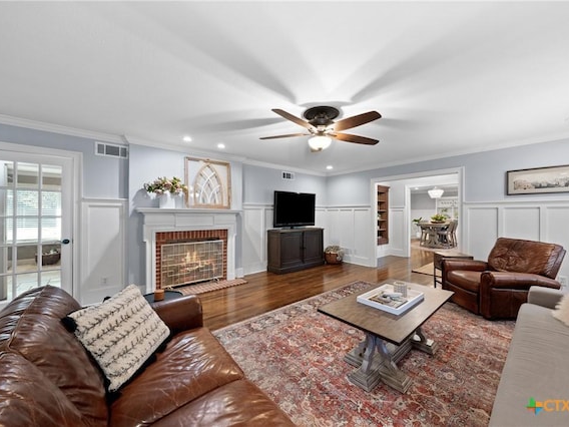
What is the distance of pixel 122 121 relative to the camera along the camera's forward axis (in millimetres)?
2950

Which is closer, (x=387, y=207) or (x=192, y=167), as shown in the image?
(x=192, y=167)

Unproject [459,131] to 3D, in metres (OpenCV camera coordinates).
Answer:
(2.38, -1.11, 3.16)

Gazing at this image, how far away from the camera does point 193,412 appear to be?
3.29 ft

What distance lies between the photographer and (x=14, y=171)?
288 cm

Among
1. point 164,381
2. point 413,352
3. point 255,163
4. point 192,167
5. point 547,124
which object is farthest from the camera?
point 255,163

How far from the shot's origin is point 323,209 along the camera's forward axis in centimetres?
637

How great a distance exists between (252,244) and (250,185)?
122cm

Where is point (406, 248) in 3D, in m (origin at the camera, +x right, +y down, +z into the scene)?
(3.46, 0.98, 6.64)

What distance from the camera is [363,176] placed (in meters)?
5.64

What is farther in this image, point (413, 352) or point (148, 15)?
point (413, 352)

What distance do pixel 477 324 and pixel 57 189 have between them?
17.3 feet

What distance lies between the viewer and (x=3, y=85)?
84.2 inches

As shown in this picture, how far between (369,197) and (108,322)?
527cm

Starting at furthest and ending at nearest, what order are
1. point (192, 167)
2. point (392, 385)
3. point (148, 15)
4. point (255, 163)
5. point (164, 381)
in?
point (255, 163)
point (192, 167)
point (392, 385)
point (148, 15)
point (164, 381)

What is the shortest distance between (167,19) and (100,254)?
3221 mm

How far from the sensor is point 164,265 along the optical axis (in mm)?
3843

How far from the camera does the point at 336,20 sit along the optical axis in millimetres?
1366

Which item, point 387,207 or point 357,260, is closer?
point 357,260

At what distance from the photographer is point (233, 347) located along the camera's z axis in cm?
224

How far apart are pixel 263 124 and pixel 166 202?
6.67ft

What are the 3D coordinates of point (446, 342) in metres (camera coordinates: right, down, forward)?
(1.56, 1.23, 2.24)

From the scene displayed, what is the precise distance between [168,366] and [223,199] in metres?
3.38
